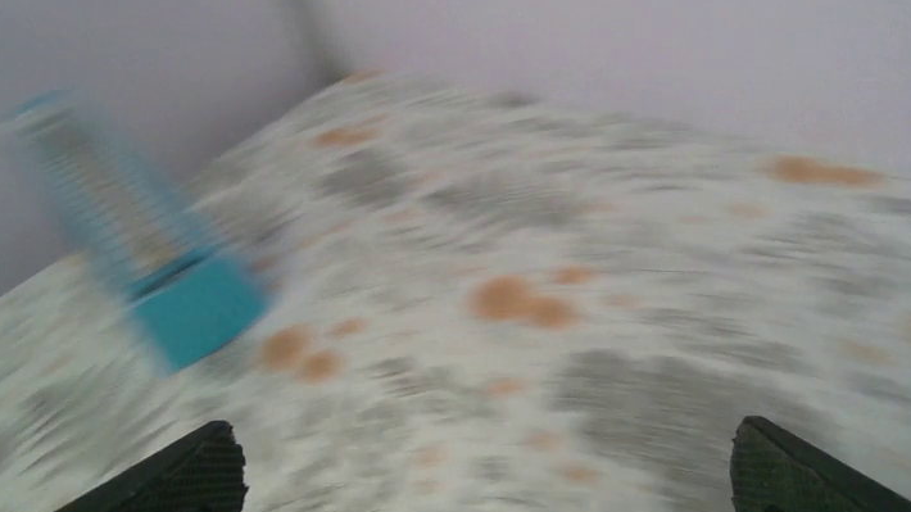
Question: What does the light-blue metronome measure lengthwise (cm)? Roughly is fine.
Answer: 21 centimetres

